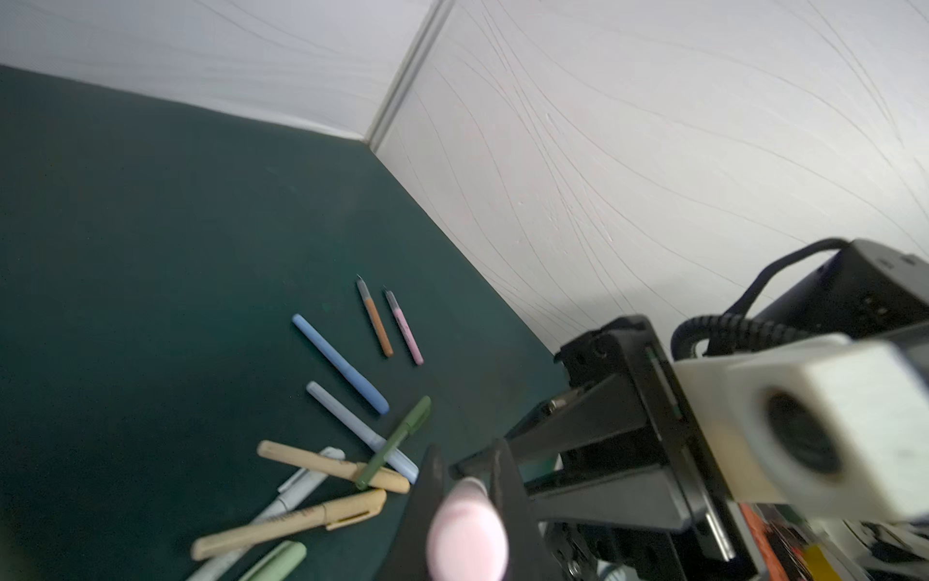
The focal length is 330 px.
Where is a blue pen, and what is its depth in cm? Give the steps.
Location: (369, 392)
Edge pixels: (293, 316), (387, 410)
Apparent size = √((387 - 293)² + (410 - 316)²) = 133 px
Real size ≈ 14.0 cm
Depth = focal length · real size / apparent size = 330 · 14.0 / 133 = 34.7 cm
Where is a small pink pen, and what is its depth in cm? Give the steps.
Location: (392, 299)
Edge pixels: (387, 289), (420, 364)
Apparent size = √((420 - 387)² + (364 - 289)²) = 82 px
Real size ≈ 11.6 cm
Depth = focal length · real size / apparent size = 330 · 11.6 / 82 = 46.7 cm
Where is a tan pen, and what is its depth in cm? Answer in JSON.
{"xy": [353, 509], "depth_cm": 26.2}
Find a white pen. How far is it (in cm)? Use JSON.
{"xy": [305, 481], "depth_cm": 25.8}
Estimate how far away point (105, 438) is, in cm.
21.5
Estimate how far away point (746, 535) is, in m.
0.121
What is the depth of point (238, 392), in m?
0.280
